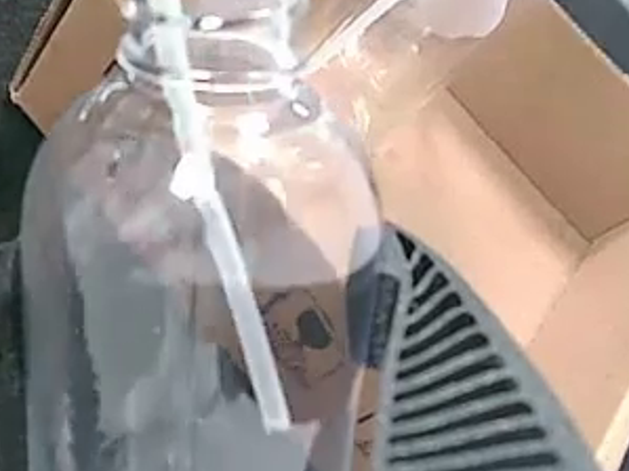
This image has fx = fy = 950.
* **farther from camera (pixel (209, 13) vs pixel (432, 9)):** pixel (432, 9)
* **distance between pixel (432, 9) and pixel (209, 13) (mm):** 95
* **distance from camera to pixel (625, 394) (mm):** 222
